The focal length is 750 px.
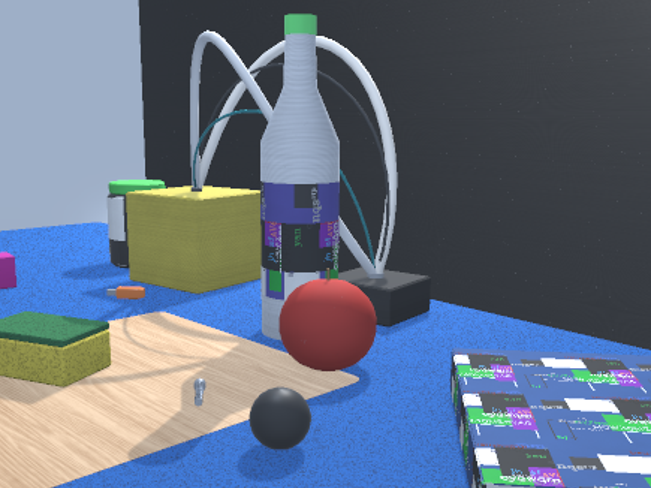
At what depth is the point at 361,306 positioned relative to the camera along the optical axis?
609 millimetres

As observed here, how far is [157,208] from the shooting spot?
922 millimetres

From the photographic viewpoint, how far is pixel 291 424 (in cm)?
46.1

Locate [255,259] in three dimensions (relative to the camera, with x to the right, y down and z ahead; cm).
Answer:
(-9.2, 2.0, 97.6)

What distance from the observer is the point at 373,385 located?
59.8 centimetres

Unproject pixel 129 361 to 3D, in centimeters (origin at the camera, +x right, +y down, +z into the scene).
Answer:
(-17.1, 10.3, 64.9)

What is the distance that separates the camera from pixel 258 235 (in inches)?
38.44

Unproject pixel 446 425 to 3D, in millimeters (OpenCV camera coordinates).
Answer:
(84, 126, 520)

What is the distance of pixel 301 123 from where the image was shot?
0.688 m

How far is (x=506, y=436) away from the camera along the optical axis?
0.427 m

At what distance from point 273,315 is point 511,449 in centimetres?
34.7

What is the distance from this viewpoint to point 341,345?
0.596 meters

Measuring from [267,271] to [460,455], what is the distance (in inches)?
11.90

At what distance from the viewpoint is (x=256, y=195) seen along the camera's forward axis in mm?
966
